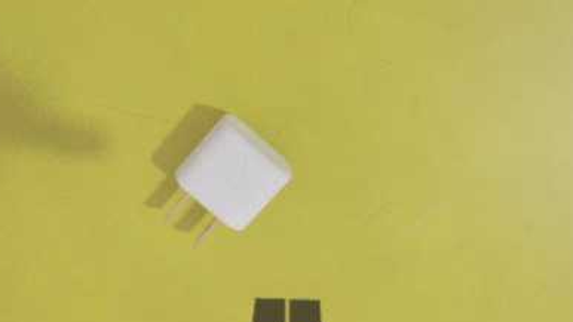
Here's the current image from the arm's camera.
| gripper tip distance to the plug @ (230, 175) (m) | 0.075 |
